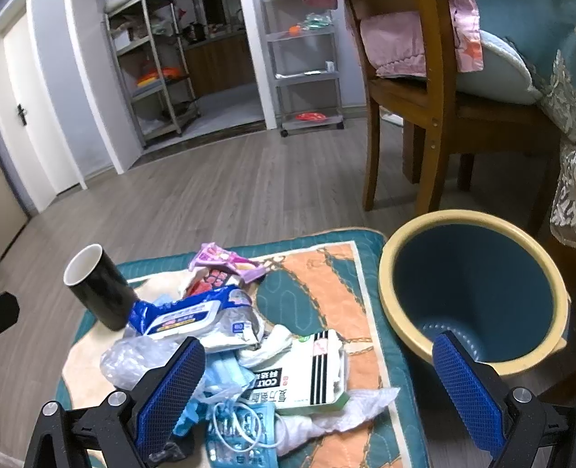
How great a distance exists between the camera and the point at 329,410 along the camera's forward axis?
0.637 feet

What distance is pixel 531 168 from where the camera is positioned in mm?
887

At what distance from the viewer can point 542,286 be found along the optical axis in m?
0.259

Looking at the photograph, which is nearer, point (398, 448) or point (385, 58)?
point (398, 448)

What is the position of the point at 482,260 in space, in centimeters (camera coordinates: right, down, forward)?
(31.3, 3.8, 37.5)

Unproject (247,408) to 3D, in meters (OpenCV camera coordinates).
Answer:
(-0.040, 0.153, 0.213)

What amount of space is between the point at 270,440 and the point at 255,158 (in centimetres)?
125.7

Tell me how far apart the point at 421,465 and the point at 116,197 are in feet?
5.745

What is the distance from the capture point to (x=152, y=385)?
74mm

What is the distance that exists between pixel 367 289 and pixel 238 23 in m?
3.907

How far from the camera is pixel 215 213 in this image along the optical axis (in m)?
1.010

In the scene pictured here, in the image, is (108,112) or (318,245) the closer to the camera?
(318,245)

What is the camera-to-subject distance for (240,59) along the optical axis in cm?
285.1

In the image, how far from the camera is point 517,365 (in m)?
0.182

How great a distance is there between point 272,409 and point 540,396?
52.0 centimetres

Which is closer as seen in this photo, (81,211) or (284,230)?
(284,230)

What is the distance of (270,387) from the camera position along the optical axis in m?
0.226

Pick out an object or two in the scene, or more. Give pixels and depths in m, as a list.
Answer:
- crumpled tissue (355, 409): 0.200 m
